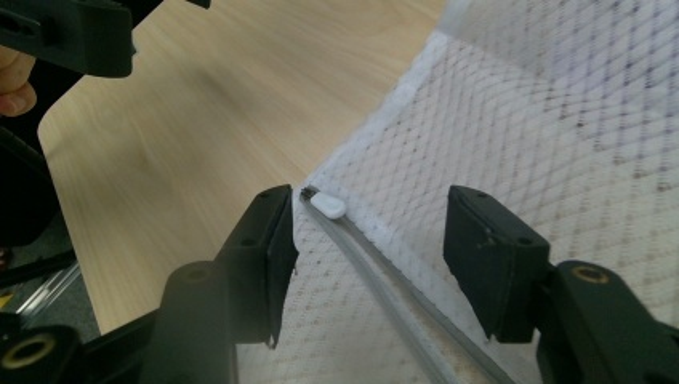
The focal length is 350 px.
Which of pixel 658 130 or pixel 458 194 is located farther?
pixel 658 130

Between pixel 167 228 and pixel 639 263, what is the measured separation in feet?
0.75

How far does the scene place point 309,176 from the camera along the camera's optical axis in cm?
19.0

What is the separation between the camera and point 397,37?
0.20 meters

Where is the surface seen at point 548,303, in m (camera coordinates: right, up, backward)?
(0.040, -0.021, -0.066)

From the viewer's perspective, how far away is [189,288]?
0.210 feet

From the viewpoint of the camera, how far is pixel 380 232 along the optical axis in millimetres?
164

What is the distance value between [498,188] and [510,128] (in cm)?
2.8

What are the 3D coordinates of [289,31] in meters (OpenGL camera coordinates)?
(-0.035, 0.113, -0.244)

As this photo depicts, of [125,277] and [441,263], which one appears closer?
[441,263]

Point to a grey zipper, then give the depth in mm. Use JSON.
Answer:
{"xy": [385, 295], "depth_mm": 151}

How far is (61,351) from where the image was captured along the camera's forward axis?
0.05 metres

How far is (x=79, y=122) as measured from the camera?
29.7cm

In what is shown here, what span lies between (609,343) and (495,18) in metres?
0.16

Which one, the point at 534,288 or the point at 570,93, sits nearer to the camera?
the point at 534,288

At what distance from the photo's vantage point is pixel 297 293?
0.17 m

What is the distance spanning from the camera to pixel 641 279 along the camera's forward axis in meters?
0.12

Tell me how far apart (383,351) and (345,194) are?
7.5cm
